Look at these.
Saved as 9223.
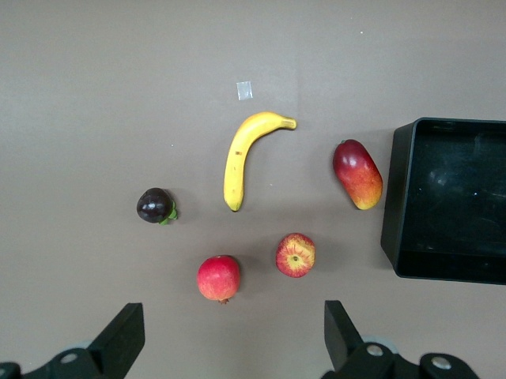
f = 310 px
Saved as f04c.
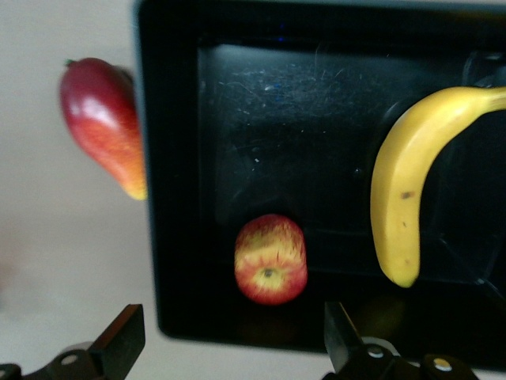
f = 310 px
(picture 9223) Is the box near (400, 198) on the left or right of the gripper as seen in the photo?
right
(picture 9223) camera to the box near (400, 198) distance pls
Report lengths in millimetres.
465 mm
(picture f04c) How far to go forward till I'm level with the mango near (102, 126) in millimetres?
76 mm
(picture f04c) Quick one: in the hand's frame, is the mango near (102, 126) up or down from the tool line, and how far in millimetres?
up by 107 mm
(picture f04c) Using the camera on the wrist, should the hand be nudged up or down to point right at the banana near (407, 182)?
up
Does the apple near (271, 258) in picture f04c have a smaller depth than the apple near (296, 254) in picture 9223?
yes
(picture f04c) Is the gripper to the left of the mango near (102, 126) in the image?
no
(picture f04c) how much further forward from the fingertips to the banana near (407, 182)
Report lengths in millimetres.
89 mm
